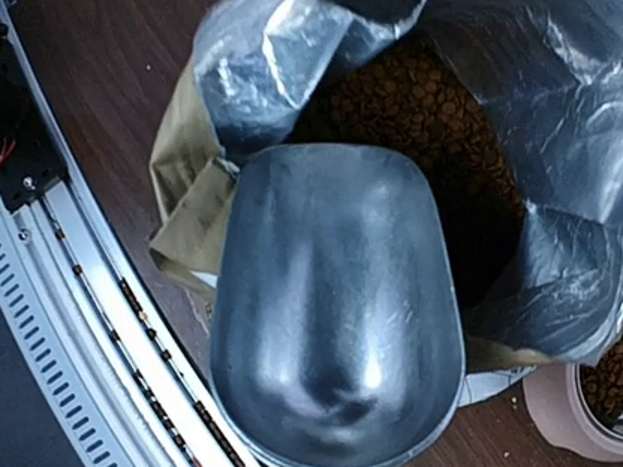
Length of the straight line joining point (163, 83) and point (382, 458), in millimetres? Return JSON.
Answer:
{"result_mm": 419}
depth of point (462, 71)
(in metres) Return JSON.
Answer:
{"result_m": 0.250}
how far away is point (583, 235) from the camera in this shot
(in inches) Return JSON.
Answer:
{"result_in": 6.0}
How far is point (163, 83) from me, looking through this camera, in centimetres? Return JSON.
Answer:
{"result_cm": 44.1}
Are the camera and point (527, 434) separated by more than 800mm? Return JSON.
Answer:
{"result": false}
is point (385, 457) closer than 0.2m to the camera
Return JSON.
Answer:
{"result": true}
